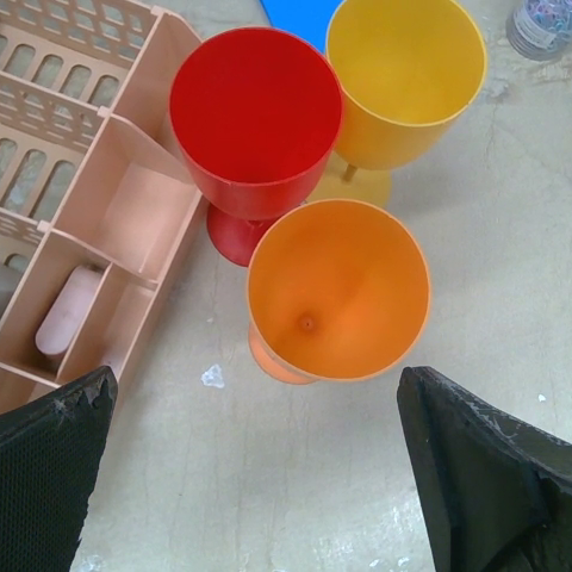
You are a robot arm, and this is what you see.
In the camera image, which side of the red cup at pixel (256, 94) is the hand on: right or left? Format: JSON
Answer:
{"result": "right"}
gripper too close to the orange cup at pixel (337, 268). which way should it move sideways, left or right? Format: JSON
Answer:
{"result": "left"}
Picture-wise, does getting the red cup at pixel (256, 94) to the orange cup at pixel (337, 268) require moving it down or up? Format: JSON
Answer:
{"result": "down"}
